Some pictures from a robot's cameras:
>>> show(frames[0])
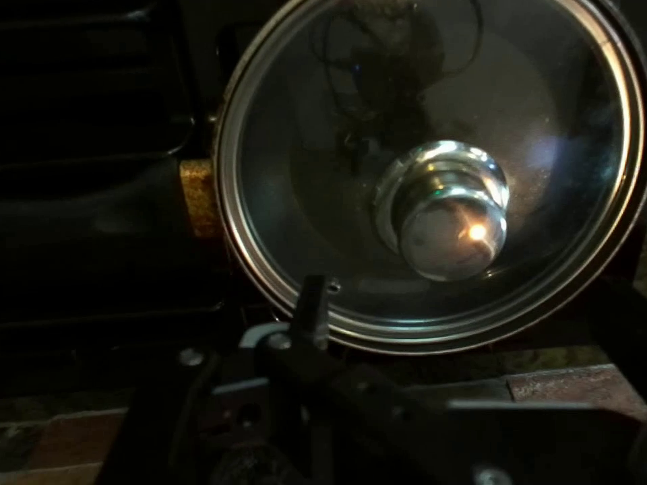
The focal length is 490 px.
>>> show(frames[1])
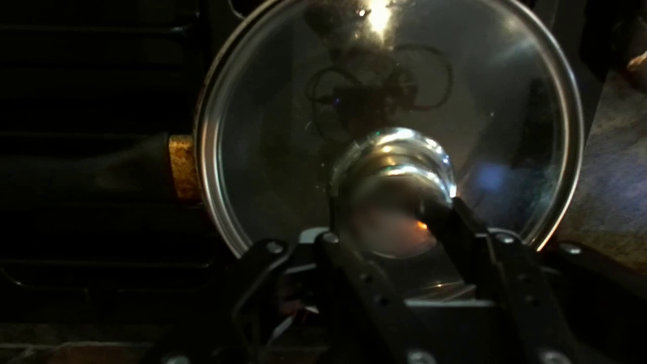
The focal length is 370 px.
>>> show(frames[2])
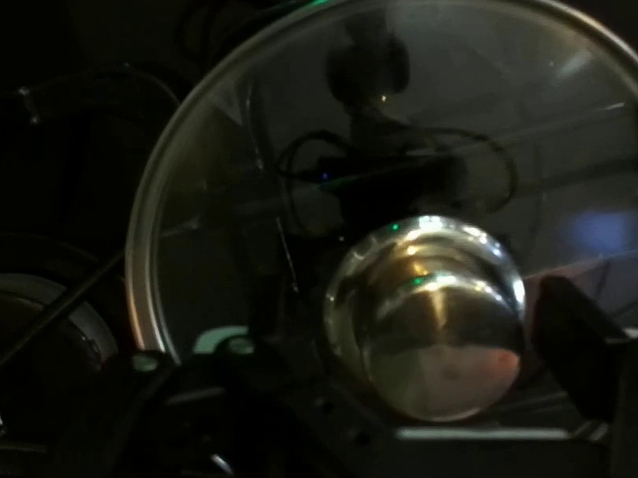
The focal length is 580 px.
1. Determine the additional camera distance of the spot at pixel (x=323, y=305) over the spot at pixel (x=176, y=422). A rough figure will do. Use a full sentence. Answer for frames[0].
The spot at pixel (x=323, y=305) is farther from the camera than the spot at pixel (x=176, y=422) by 5cm.
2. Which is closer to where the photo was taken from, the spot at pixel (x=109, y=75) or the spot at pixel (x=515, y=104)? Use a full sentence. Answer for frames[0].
Of the spot at pixel (x=109, y=75) and the spot at pixel (x=515, y=104), the lower depth value goes to the spot at pixel (x=515, y=104).
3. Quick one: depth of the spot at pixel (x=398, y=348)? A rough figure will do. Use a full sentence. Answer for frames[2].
Along the camera's viewing axis, the spot at pixel (x=398, y=348) is 15cm out.
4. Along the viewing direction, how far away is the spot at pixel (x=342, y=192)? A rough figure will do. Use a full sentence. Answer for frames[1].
From where the picture was taken, the spot at pixel (x=342, y=192) is about 16cm away.
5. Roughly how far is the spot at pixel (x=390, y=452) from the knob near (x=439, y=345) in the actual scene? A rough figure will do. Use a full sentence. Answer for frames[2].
Going straight from the spot at pixel (x=390, y=452) to the knob near (x=439, y=345) covers 7cm.
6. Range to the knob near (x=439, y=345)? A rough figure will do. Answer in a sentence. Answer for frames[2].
The camera's distance to the knob near (x=439, y=345) comes out to 15cm.
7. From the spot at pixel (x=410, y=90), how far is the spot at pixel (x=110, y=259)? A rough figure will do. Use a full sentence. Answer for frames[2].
The estimated distance from the spot at pixel (x=110, y=259) to the spot at pixel (x=410, y=90) is 12cm.
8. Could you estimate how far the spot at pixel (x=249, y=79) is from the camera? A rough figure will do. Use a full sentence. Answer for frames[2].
The range from the camera to the spot at pixel (x=249, y=79) is 18cm.
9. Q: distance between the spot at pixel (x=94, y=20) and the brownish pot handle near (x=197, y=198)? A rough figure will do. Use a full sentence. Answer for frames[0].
Taking depth into account, the spot at pixel (x=94, y=20) and the brownish pot handle near (x=197, y=198) are 9cm apart.
